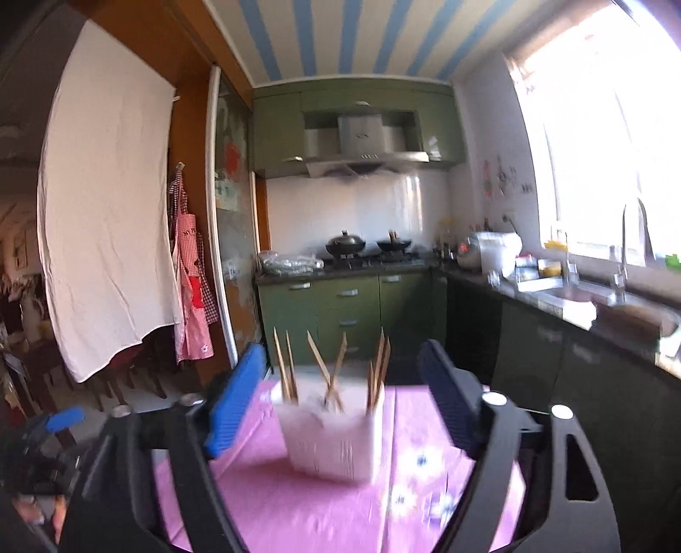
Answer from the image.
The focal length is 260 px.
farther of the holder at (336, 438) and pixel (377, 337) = pixel (377, 337)
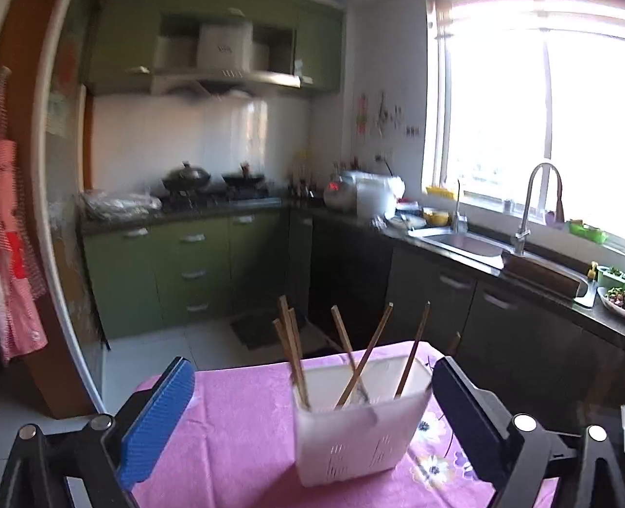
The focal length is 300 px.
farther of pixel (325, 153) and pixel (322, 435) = pixel (325, 153)
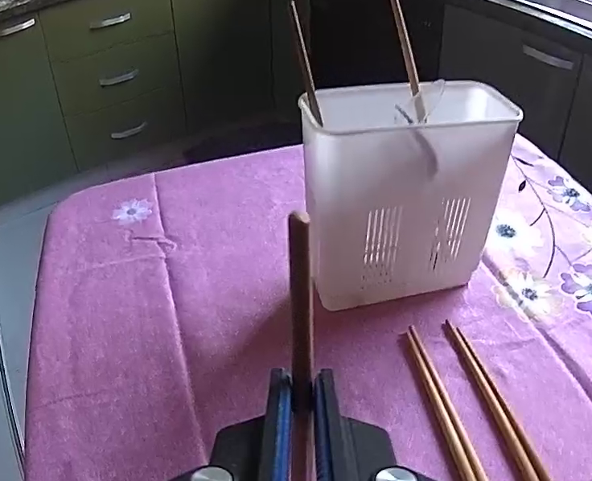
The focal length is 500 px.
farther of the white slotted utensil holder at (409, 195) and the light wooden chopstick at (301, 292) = white slotted utensil holder
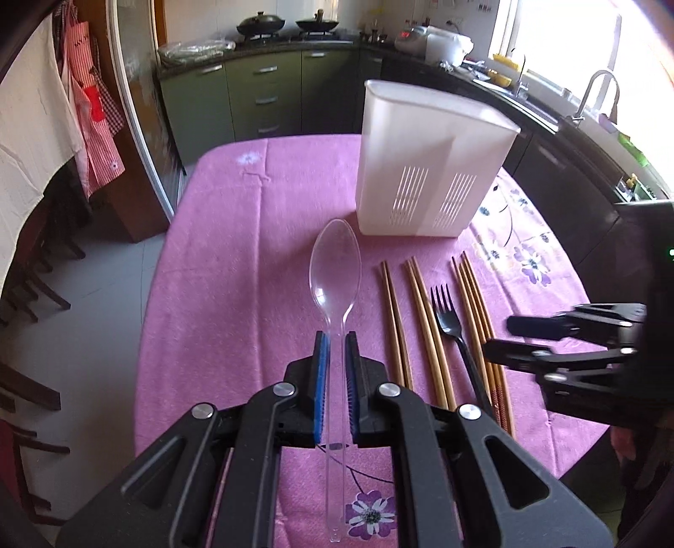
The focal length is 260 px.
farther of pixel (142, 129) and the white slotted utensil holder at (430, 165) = pixel (142, 129)
